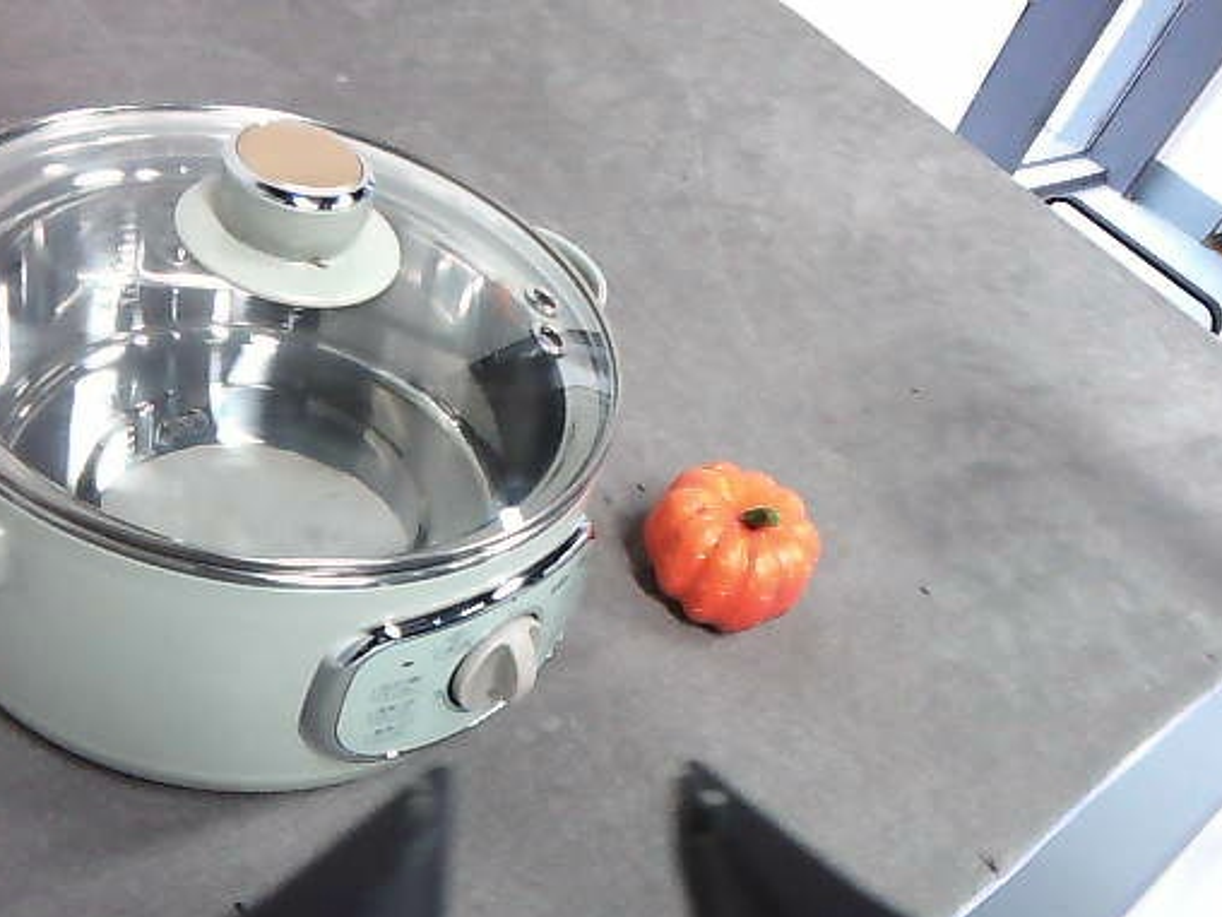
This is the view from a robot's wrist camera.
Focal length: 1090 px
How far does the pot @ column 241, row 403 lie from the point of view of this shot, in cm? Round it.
48 centimeters
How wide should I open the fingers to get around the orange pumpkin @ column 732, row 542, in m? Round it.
0.08 meters
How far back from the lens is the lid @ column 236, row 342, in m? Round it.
0.45 meters
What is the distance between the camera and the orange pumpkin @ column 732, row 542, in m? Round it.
0.51 meters
